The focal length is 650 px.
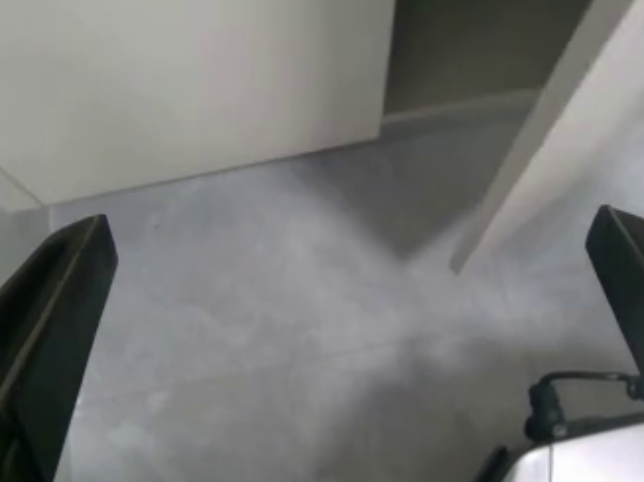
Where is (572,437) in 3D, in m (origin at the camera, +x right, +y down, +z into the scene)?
(0.198, 0.157, 0.518)

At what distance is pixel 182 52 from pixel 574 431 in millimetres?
436

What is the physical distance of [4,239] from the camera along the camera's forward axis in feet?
2.255

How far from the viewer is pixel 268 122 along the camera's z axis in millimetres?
648

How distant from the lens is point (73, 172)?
2.126ft

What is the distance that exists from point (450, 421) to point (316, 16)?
0.476m

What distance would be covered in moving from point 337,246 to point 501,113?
26.8 centimetres

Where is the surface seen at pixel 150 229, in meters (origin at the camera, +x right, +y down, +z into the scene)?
(-0.219, -0.015, 0.823)

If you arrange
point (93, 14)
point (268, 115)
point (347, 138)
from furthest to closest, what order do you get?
point (347, 138), point (268, 115), point (93, 14)

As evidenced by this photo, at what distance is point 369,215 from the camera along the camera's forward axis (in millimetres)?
829

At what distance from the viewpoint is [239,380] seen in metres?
0.769

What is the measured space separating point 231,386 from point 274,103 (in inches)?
13.50

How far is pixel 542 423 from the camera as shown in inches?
21.50

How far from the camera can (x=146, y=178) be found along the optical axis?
2.290ft

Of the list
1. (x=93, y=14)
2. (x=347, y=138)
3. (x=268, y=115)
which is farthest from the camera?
(x=347, y=138)

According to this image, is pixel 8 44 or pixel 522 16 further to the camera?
pixel 522 16

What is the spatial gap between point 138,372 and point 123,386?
2.4 centimetres

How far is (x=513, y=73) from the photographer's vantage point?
736 millimetres

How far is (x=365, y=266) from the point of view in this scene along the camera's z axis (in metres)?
0.810

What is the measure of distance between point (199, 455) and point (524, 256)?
1.501 ft

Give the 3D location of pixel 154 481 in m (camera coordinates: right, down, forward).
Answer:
(-0.193, 0.275, 0.735)

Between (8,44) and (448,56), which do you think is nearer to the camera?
(8,44)
